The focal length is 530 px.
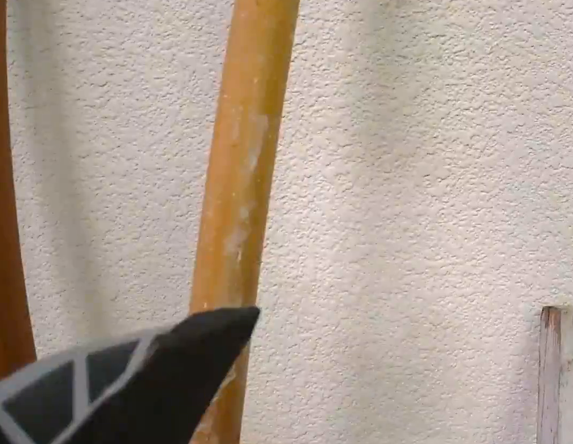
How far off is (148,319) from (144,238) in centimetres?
5.3

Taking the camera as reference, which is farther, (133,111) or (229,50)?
(133,111)

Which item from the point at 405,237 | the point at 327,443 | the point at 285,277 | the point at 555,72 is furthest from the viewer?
the point at 327,443

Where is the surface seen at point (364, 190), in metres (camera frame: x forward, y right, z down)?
(0.294, 0.042, -0.017)

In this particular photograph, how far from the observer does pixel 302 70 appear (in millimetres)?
285

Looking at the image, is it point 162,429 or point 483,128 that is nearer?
point 162,429

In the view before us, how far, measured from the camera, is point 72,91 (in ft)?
1.052

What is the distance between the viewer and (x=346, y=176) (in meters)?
0.295

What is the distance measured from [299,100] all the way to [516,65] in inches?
4.77

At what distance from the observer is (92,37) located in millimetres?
309

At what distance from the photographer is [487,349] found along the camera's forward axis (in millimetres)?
302

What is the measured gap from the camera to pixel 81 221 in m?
0.342

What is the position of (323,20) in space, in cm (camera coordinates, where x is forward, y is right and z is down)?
(27.5, 1.6, -10.8)

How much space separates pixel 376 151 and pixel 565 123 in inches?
4.21

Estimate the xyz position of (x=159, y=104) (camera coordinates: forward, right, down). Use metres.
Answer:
(0.309, -0.074, -0.066)

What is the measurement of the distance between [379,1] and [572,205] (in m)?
0.157

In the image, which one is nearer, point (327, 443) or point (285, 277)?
point (285, 277)

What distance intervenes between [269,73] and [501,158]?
148 mm

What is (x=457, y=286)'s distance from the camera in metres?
0.296

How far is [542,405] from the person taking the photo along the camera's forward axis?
29.8cm

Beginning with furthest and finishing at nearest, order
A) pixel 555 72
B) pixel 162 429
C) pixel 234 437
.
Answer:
pixel 555 72, pixel 234 437, pixel 162 429

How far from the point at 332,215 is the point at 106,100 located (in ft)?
0.484

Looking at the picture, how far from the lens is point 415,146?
0.280 m
